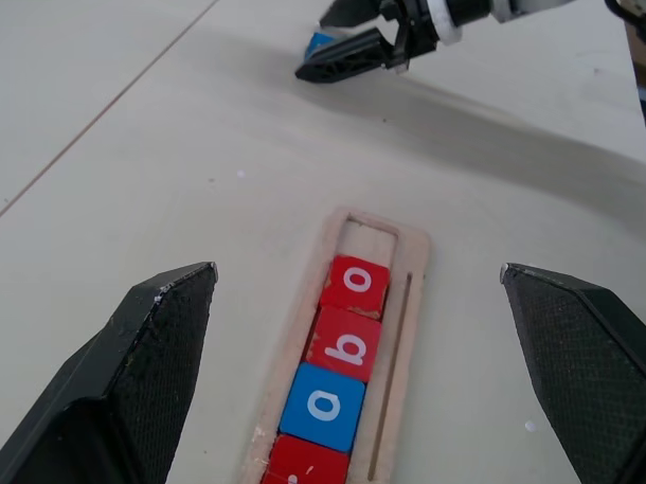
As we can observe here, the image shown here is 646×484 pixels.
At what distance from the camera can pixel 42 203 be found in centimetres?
21.4

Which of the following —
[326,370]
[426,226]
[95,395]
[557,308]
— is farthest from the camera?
[426,226]

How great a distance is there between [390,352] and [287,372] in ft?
0.166

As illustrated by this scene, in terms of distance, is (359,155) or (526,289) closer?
(526,289)

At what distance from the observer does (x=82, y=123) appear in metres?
0.246

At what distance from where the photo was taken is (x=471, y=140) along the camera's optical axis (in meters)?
0.296

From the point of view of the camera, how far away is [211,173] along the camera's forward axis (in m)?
0.242

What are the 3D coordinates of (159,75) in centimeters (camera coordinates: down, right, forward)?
(-11.1, -10.9, 27.8)

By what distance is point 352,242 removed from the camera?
231mm

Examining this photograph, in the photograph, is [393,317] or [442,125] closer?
[393,317]

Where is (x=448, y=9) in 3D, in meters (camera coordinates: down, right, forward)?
(-0.144, 0.078, 0.257)

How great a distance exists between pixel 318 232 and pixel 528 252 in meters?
0.128

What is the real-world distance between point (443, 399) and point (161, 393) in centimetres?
15.8

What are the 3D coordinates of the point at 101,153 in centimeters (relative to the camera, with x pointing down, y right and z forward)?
(-5.1, -12.7, 23.7)

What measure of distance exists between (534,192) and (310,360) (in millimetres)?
193

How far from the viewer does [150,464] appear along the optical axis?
0.217 feet

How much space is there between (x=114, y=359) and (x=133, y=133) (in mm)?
221

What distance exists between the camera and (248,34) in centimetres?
31.5

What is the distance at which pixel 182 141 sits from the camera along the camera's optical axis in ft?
0.824

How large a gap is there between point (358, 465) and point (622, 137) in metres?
0.328

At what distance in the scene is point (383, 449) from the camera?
0.177m

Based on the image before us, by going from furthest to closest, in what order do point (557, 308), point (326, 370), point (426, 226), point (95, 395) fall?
1. point (426, 226)
2. point (326, 370)
3. point (557, 308)
4. point (95, 395)

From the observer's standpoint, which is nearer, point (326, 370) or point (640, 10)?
point (326, 370)
